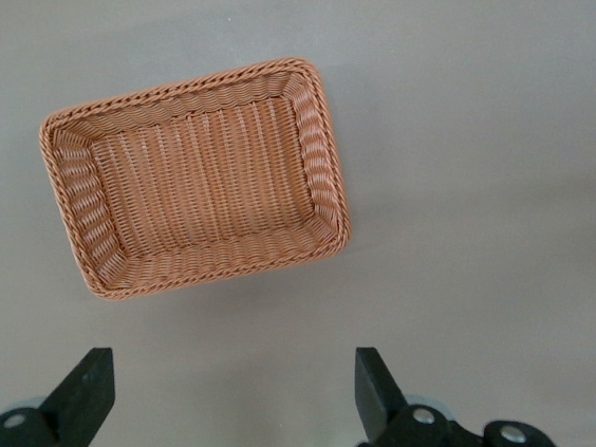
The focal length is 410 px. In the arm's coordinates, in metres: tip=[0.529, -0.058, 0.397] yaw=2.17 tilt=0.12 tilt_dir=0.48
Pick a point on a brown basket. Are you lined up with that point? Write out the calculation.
Brown basket: at (205, 179)
Going straight down, the gripper lands at: (257, 188)
Error right in the image ≈ -0.069 m
Error up in the image ≈ 0.014 m
Image right, in the arm's axes = (cos(yaw), sin(yaw)) = (cos(2.17), sin(2.17)) = (-0.564, 0.826)
Image up, in the arm's axes = (-sin(yaw), cos(yaw)) = (-0.826, -0.564)
Move = error right · image right + error up · image up = -0.069 · (-0.564, 0.826) + 0.014 · (-0.826, -0.564) = (0.027, -0.065) m
Goal = tip + move = (0.529, -0.058) + (0.027, -0.065) = (0.556, -0.123) m
Distance to move = √(0.027² + (-0.065)²) = 0.070 m
Lined up (within 0.02 m)? 0.070 ≥ 0.02, so no
